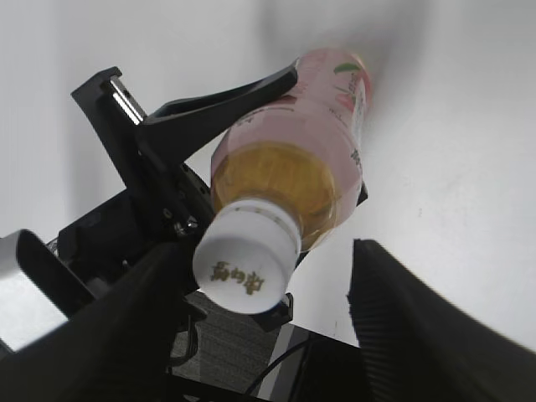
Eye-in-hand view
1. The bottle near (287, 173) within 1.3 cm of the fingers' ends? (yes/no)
No
